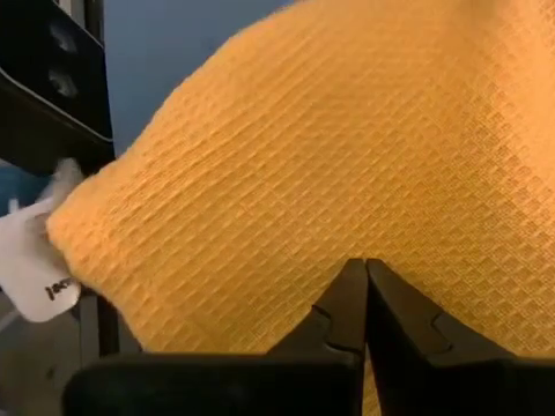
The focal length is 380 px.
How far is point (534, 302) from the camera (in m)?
0.100
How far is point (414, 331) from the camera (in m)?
0.066
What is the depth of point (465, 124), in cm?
11.8
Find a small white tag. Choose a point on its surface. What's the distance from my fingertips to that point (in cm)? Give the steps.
Where the fingertips would meet: at (367, 273), depth ~ 10.9 cm
Small white tag: at (19, 254), depth ~ 11.0 cm
Forward = object depth - fingertip depth = 11.0 - 10.9 = 0.1 cm
Right of the fingertips ~ -10.4 cm
Down from the fingertips ~ -0.5 cm
Total distance = sqrt(forward**2 + right**2 + down**2) = sqrt(0.1**2 + (-10.4)**2 + (-0.5)**2) = 10.4 cm
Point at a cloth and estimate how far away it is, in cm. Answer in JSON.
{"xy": [452, 138], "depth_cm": 11.8}
